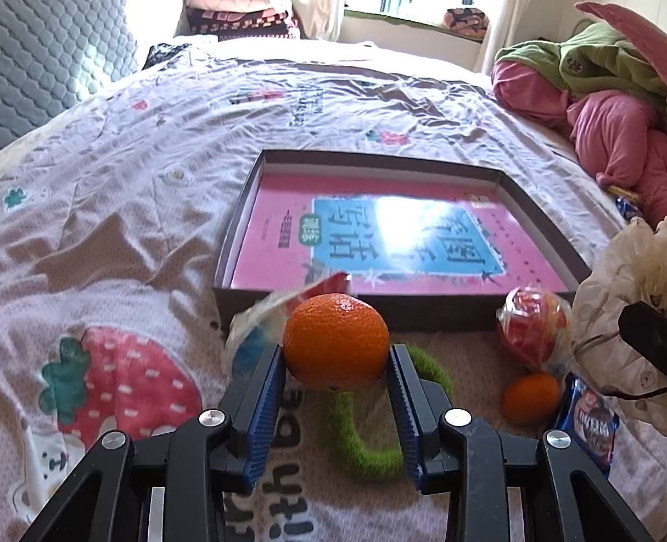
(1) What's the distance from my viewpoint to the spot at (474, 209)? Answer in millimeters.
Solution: 352 mm
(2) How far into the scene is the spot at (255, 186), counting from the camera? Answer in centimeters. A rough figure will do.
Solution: 33 cm
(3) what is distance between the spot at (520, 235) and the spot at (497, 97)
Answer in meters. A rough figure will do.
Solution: 0.82 m
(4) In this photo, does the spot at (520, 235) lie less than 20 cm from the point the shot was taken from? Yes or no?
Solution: no
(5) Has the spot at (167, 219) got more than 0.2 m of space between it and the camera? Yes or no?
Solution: yes
